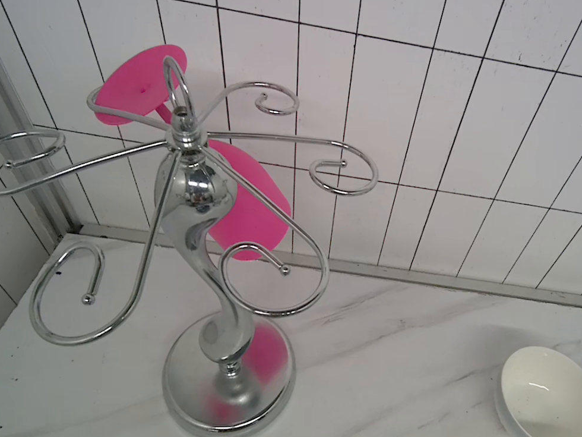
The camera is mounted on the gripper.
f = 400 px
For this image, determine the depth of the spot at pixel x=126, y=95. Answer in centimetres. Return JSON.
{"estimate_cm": 31.3}
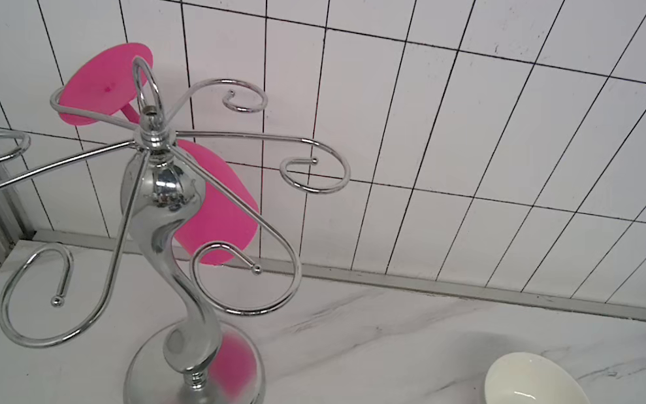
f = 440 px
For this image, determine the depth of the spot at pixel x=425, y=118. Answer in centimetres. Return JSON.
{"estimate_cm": 49.6}
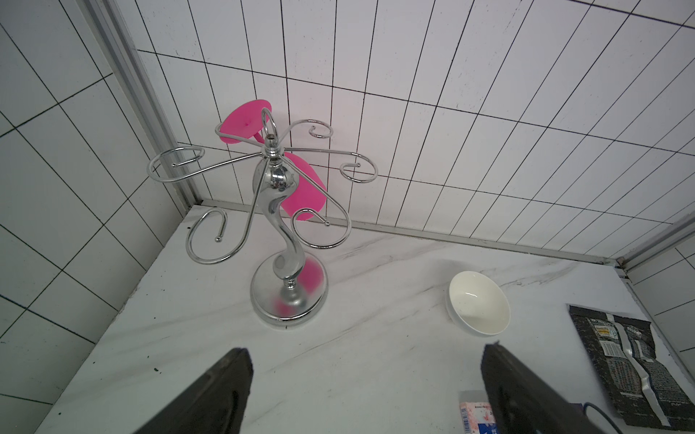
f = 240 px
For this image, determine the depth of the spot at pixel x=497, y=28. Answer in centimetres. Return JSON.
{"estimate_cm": 35.2}
